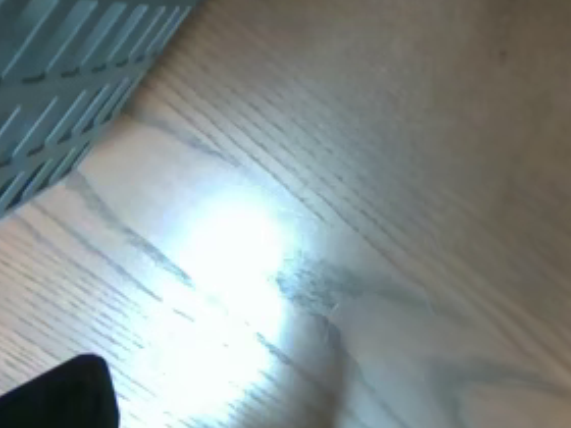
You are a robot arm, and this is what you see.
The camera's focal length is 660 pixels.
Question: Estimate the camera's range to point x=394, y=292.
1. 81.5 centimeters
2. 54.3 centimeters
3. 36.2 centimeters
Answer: 3. 36.2 centimeters

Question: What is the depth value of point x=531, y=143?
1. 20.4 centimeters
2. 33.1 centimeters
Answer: 2. 33.1 centimeters

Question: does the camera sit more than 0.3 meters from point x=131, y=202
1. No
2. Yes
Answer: 2. Yes

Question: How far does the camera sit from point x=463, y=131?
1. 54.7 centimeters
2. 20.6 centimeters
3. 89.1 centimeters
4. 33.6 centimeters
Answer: 4. 33.6 centimeters

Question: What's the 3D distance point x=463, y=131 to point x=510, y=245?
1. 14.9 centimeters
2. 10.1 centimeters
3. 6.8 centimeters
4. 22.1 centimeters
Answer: 3. 6.8 centimeters

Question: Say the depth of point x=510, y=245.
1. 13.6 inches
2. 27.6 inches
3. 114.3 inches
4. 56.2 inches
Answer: 1. 13.6 inches

